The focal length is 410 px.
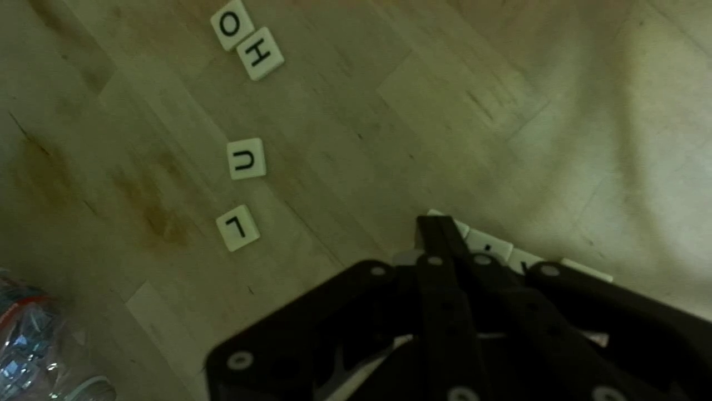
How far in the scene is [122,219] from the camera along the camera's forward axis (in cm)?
23.4

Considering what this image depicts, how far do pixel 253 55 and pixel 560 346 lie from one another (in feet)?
0.585

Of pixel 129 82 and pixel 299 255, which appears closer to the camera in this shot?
pixel 299 255

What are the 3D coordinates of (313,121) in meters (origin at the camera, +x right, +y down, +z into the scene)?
(-0.021, -0.038, 0.194)

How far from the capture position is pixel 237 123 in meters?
0.206

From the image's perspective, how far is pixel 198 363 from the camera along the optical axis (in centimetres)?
22.5

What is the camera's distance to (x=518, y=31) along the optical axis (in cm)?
16.4

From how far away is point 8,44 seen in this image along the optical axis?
251mm

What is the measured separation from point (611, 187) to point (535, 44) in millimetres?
64

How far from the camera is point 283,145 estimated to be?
0.199 m

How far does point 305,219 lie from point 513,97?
0.353ft

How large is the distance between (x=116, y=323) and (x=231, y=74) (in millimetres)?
161

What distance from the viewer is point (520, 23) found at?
164 millimetres

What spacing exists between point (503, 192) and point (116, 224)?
0.693 feet

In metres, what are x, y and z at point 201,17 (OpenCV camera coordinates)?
(-0.080, -0.094, 0.208)

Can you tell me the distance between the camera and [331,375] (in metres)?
0.103

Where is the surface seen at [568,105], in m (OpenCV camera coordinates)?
(0.083, -0.038, 0.161)

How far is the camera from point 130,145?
228 millimetres

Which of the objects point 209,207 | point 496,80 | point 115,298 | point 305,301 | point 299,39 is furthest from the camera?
point 115,298

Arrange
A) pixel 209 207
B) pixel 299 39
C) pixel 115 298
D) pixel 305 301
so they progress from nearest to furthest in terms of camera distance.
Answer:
1. pixel 305 301
2. pixel 299 39
3. pixel 209 207
4. pixel 115 298

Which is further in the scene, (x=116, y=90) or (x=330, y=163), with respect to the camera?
(x=116, y=90)

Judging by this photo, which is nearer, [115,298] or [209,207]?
[209,207]

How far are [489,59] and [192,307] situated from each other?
0.637 feet
